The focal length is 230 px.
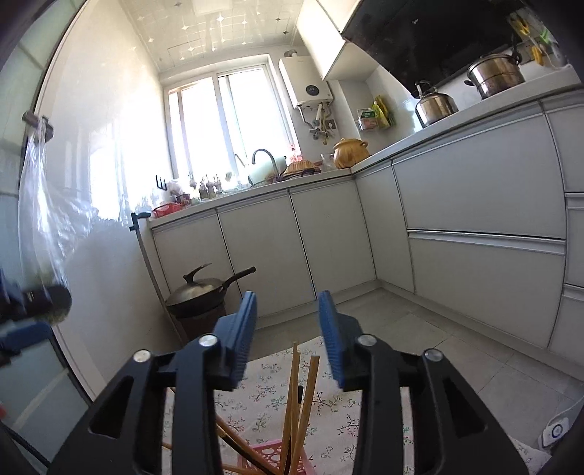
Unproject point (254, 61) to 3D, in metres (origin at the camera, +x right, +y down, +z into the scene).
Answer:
(-0.343, -1.800, 1.706)

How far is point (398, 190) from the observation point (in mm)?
898

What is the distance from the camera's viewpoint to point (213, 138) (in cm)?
176.9

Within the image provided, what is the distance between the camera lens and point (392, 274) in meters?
1.137

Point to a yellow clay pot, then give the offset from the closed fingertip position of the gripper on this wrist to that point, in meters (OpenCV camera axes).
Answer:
[350, 153], offset (0.352, -0.543, 1.059)

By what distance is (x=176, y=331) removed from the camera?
0.826 meters

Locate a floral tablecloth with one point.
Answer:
(328, 413)

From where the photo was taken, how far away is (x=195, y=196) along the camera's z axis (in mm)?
1679

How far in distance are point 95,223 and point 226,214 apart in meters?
0.690

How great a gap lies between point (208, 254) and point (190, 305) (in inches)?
14.27

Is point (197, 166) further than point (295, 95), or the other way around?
point (197, 166)

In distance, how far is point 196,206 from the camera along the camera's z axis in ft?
3.705

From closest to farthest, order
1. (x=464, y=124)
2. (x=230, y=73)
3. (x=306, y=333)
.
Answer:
(x=464, y=124), (x=306, y=333), (x=230, y=73)

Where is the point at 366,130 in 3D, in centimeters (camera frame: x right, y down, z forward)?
(59.0, -83.9, 148.2)

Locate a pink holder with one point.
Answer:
(268, 455)

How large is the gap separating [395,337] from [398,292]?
414 mm

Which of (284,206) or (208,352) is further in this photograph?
(284,206)

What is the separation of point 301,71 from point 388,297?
1.876 meters

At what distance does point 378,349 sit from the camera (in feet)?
0.230

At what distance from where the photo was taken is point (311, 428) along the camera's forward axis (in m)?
0.278
